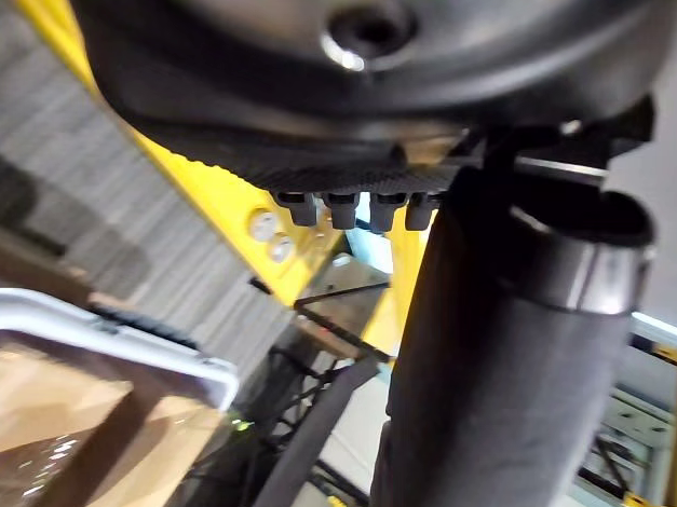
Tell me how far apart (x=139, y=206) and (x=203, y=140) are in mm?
948

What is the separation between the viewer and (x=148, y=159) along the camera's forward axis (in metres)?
0.837

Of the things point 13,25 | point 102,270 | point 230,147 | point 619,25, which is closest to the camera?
point 619,25

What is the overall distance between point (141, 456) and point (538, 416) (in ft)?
1.675

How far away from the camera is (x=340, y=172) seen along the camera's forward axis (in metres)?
0.070

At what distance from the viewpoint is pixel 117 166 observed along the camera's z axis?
2.579ft

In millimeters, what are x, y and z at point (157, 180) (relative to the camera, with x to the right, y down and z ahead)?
(-471, -187, 876)

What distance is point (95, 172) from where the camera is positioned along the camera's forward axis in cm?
75.5

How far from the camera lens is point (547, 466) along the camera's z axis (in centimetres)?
5.2

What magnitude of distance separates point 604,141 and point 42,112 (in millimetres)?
887

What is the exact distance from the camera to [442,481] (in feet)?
0.196

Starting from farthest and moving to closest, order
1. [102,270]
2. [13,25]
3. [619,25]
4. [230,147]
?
[102,270]
[13,25]
[230,147]
[619,25]

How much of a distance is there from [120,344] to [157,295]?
0.758 metres

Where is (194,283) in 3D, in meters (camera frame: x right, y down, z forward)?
(-0.494, 0.105, 1.135)

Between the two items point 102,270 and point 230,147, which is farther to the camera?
point 102,270

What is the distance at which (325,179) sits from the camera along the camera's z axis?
0.075 m

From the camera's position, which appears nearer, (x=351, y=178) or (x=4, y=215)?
(x=351, y=178)

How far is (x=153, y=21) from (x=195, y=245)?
1.119 meters

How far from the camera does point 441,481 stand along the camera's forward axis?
0.060 metres

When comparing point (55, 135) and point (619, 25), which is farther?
point (55, 135)

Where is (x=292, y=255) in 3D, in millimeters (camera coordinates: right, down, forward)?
(-159, 8, 1114)

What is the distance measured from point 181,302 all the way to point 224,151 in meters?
1.196

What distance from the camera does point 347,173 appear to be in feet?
0.231
